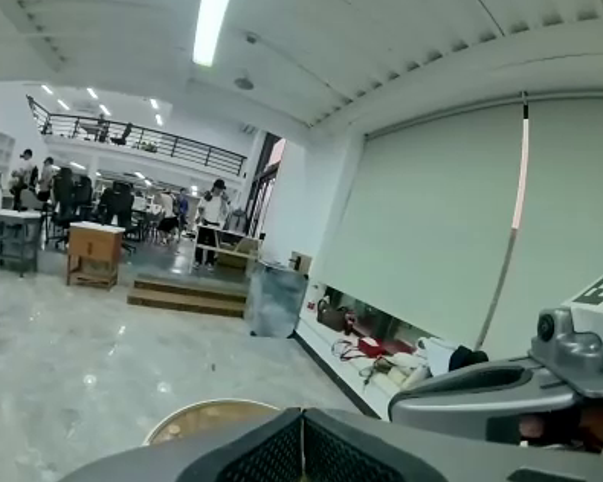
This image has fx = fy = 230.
nearest to cam (the spot at pixel <124, 255>|the table @ <209, 415>) ... table @ <209, 415>
